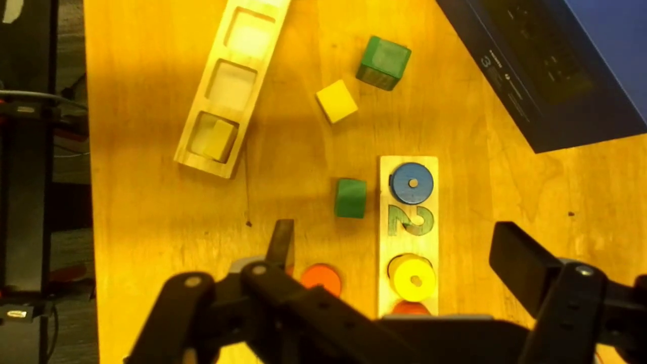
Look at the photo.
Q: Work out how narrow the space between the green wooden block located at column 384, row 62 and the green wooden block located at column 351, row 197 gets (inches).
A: 3
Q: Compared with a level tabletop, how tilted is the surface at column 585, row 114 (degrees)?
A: 89
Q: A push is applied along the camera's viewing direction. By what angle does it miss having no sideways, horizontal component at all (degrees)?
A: 1
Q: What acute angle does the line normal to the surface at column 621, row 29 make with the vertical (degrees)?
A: 5
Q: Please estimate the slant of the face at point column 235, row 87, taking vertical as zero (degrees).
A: 89
